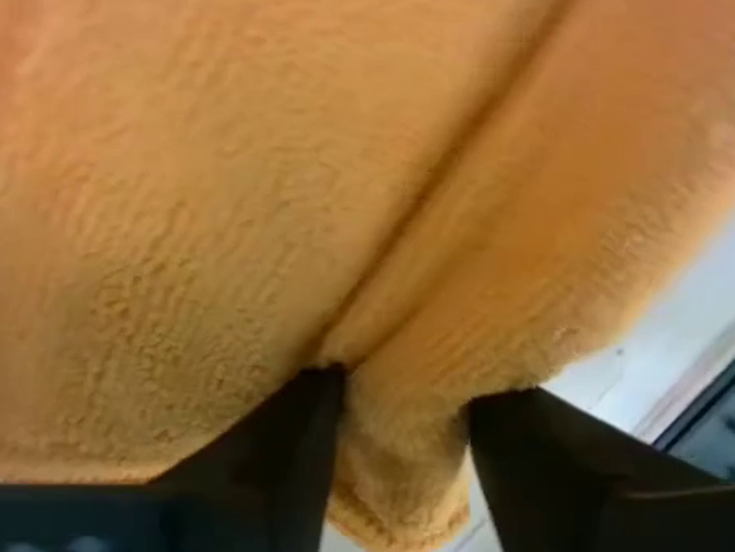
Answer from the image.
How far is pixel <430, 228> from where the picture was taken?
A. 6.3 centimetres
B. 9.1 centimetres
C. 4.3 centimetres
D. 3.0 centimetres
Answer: B.
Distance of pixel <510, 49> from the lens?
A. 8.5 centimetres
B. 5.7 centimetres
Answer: A.
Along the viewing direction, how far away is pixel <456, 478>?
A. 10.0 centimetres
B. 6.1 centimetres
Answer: A.
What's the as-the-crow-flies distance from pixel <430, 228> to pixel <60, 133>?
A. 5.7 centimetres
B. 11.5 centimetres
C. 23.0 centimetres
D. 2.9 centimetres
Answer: A.
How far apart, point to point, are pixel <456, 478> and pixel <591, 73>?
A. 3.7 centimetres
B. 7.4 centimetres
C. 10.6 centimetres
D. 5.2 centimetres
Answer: B.
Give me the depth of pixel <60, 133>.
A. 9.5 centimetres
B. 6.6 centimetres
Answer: B.
